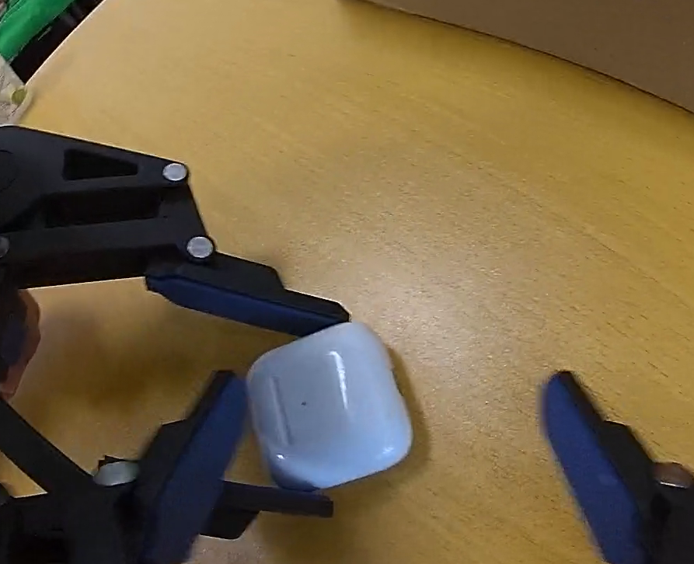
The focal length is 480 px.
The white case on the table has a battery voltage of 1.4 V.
<question>Relative to the camera, is the spot at pixel 552,158 nearer than the earbud case at 329,412?</question>
<answer>No</answer>
<question>distance camera the spot at pixel 212,47
Tell me briefly.</question>
<answer>Its depth is about 0.261 meters.</answer>
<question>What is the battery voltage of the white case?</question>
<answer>The white case has a battery voltage of 1.4 V.</answer>
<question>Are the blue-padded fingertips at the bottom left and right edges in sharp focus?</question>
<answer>No, those fingertips look blurry.</answer>
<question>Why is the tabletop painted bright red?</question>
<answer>The tabletop isn't red; it has a yellowish-brown wood finish.</answer>
<question>Looking at this photo, what's the depth of the spot at pixel 300,53? Tell me briefly.</question>
<answer>It's 0.219 meters away.</answer>
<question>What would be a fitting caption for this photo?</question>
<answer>A robotic gripper closes in on a small glossy case on a wooden table.</answer>
<question>Given the spot at pixel 311,139 and the spot at pixel 203,255, return the one farther from the camera. Tell me briefly.</question>
<answer>That would be the spot at pixel 311,139.</answer>
